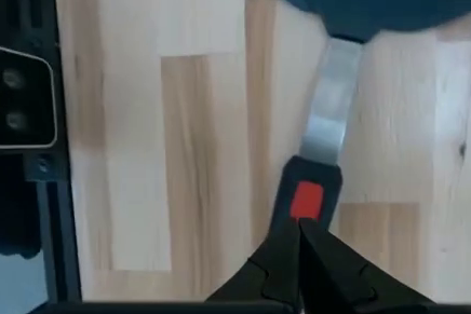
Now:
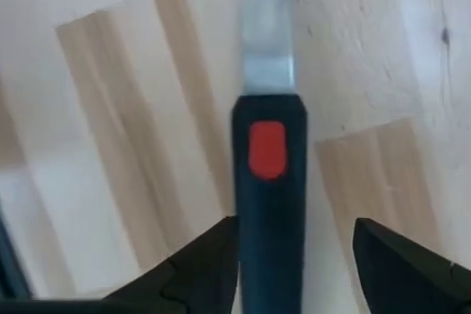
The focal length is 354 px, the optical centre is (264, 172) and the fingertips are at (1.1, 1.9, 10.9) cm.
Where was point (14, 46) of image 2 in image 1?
[123, 61]
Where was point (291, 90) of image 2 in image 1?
[335, 161]
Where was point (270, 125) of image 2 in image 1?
[312, 184]
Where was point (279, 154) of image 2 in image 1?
[315, 207]
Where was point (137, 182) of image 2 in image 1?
[190, 194]
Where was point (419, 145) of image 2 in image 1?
[421, 225]
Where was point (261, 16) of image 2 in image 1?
[330, 97]
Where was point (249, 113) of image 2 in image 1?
[298, 171]
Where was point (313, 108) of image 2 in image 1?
[347, 179]
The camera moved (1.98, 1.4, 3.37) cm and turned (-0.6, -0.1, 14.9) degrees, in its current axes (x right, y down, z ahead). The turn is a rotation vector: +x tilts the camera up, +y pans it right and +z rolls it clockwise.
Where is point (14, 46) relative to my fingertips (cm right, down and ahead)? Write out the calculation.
Match in image 1: (123, 61)
Lens distortion: small
With the camera's turn undone = (123, 61) rotated by (0.6, 0.1, -14.9) degrees = (99, 97)
Disparity in x = 99 - 14 = 85 px
Pixels from centre = 99 - 264 = -165 px
Depth = (focal length * move right - pixels from centre * move ahead) / disparity = (354 * 1.98 - (-165) * 3.37) / 85 = (700.92 - (-556.05)) / 85 = 1256.97 / 85 = 14.8 cm
Right of the camera ≈ -10.6 cm
Down from the camera ≈ -5.3 cm
From the fingertips = (right, down, depth) - fingertips = (-10.6, -5.3, 14.8) - (1.1, 1.9, 10.9) = (-11.7, -7.2, 3.9) cm
Between the fingers? no
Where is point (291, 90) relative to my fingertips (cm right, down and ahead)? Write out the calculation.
Match in image 1: (335, 161)
Lens distortion: small
With the camera's turn undone = (335, 161) rotated by (0.6, 0.1, -14.9) degrees = (330, 139)
Disparity in y = 139 - 90 = 49 px
Pixels from centre = 139 - 172 = -33 px
Depth = (focal length * move down - pixels from centre * move ahead) / disparity = (354 * 1.4 - (-33) * 3.37) / 49 = (495.6 - (-111.21)) / 49 = 606.81 / 49 = 12.4 cm
Right of the camera = (x - centre x) * depth / focal length = (291 - 264) * 12.4 / 354 = 0.9 cm
Down from the camera = (y - centre y) * depth / focal length = (90 - 172) * 12.4 / 354 = -2.9 cm
From the fingertips = (right, down, depth) - fingertips = (0.9, -2.9, 12.4) - (1.1, 1.9, 10.9) = (-0.2, -4.8, 1.5) cm
Between the fingers? no
